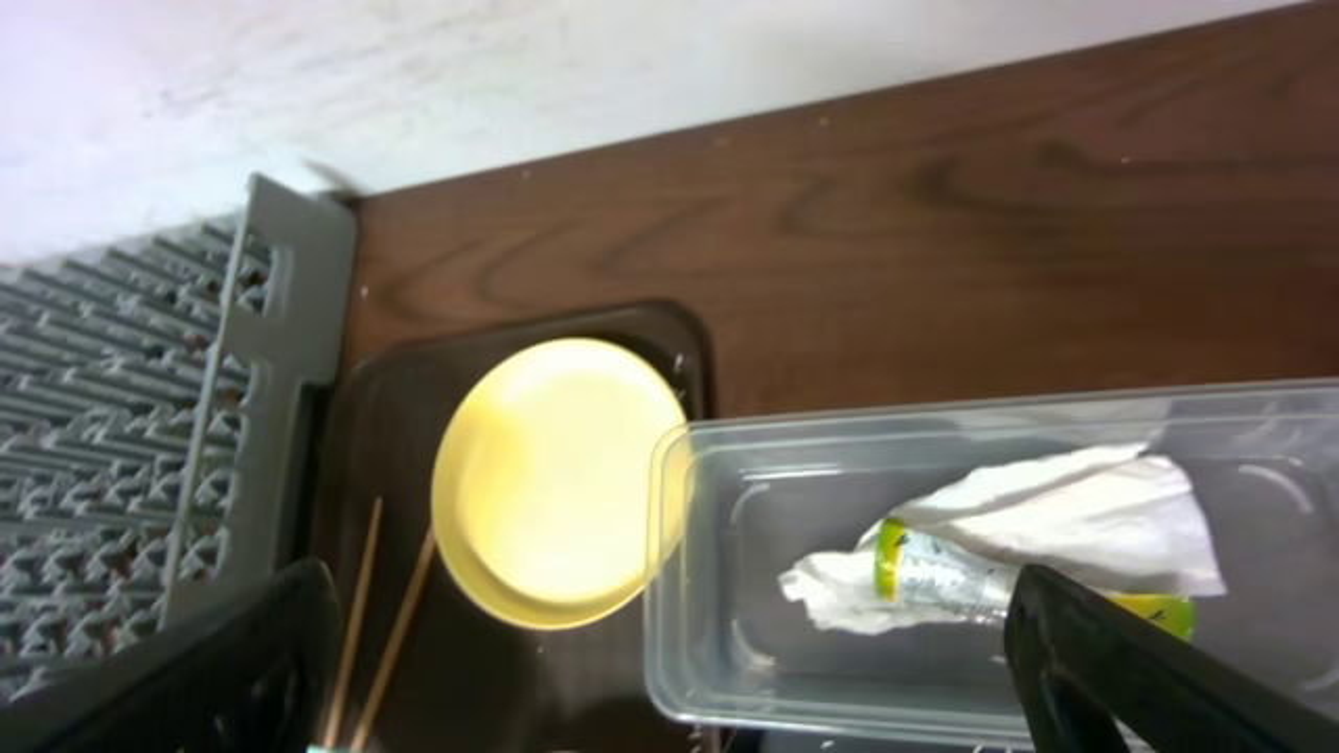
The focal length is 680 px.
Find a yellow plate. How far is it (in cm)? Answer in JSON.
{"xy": [540, 471], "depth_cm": 46.0}
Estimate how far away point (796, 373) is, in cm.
42.9
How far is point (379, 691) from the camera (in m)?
0.450
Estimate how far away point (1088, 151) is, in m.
0.412
